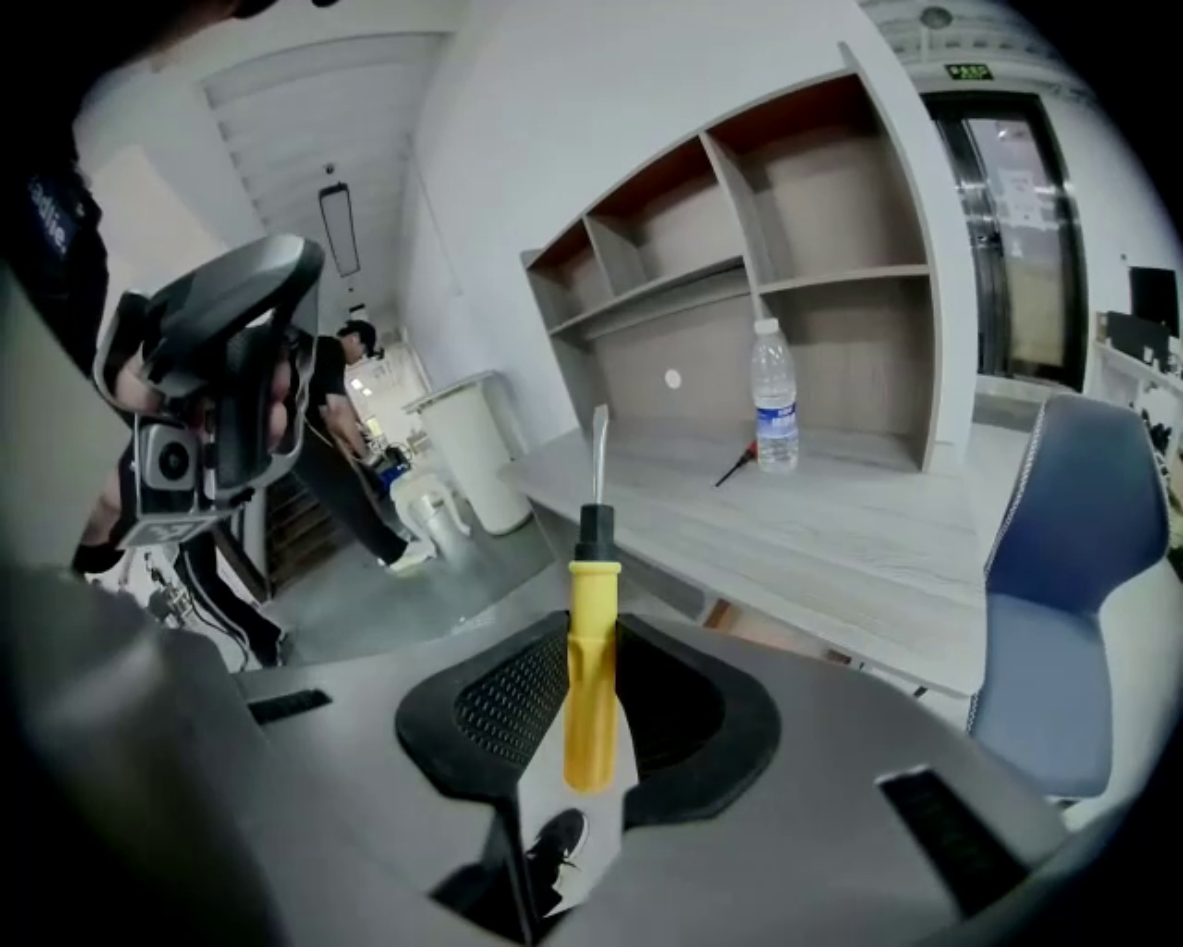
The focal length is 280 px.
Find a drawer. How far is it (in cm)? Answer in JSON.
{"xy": [740, 620], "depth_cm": 34.4}
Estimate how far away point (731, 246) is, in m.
0.400
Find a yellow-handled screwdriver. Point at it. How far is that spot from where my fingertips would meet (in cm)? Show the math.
Where the fingertips would meet: pixel (575, 605), depth ≈ 10.7 cm
Yellow-handled screwdriver: pixel (588, 653), depth ≈ 9.8 cm
Forward = object depth − fingertip depth = 9.8 − 10.7 = -0.9 cm
Right of the fingertips ≈ 0.5 cm
Down from the fingertips ≈ 1.7 cm
Distance = √(forward² + right² + down²) = √((-0.9)² + 0.5² + 1.7²) = 2.0 cm
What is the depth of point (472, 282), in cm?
118.6
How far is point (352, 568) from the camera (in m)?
1.454
